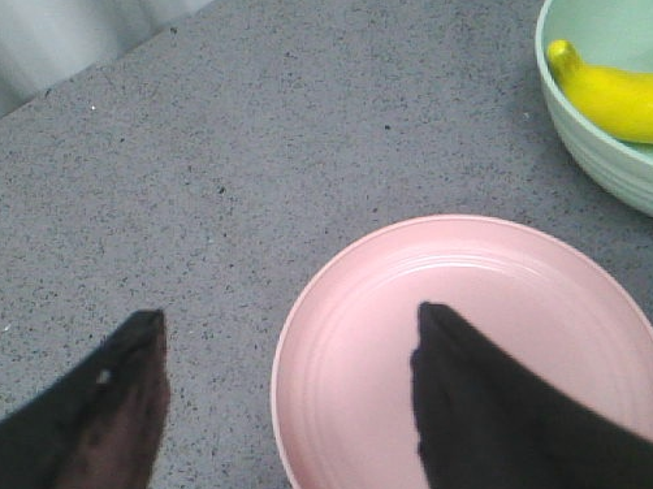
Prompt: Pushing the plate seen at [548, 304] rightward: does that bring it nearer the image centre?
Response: No.

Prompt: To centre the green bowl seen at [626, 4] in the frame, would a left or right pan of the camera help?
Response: Right.

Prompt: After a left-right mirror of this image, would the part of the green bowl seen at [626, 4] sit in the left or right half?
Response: Left.

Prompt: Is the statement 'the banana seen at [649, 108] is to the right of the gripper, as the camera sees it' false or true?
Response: True.

